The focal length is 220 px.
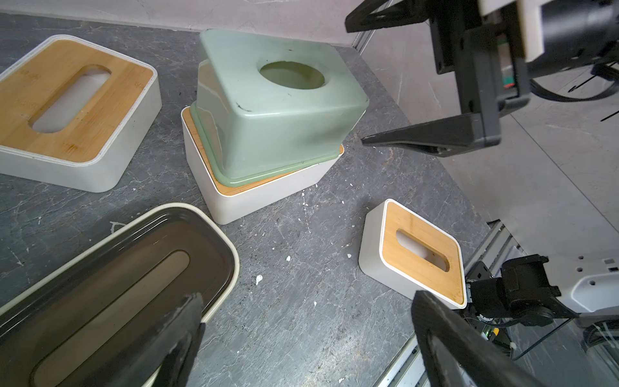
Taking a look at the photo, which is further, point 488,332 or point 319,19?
point 319,19

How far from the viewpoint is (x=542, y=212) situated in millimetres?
563

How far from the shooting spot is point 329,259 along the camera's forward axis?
36.0cm

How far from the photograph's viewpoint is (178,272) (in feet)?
0.707

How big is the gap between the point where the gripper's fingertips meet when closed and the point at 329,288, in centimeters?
26.5

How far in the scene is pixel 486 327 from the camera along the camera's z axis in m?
0.405

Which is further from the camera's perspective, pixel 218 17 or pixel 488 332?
pixel 218 17

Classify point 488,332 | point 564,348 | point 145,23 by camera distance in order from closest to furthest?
1. point 488,332
2. point 145,23
3. point 564,348

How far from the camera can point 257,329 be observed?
10.85 inches

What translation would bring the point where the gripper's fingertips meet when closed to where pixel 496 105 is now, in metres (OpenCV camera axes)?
(0.113, -0.095, 0.035)

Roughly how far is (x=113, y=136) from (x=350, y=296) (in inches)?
14.96

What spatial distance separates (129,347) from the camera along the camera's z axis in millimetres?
67

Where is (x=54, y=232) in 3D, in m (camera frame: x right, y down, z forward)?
(-0.284, 0.049, 0.242)

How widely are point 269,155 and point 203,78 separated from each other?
3.70 inches

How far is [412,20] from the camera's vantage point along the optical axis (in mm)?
193

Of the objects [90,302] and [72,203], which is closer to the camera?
[90,302]

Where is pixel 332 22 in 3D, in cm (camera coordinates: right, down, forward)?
(7.8, -49.4, 70.2)

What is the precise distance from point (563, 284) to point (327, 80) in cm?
42.5

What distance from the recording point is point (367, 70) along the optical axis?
748mm

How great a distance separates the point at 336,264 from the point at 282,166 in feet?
0.611

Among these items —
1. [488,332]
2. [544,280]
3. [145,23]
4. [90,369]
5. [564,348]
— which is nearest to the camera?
[90,369]

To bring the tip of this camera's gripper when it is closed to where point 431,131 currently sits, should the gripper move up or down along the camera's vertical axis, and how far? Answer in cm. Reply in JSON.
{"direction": "up", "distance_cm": 8.6}

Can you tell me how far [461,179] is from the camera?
27.08 inches

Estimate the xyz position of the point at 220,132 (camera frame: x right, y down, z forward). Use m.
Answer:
(-0.087, -0.049, 0.213)

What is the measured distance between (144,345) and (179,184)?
29.3cm

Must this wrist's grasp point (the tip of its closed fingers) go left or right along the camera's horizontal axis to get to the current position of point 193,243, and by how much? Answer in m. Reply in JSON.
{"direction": "left", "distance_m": 0.124}

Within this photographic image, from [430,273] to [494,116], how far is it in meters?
0.298
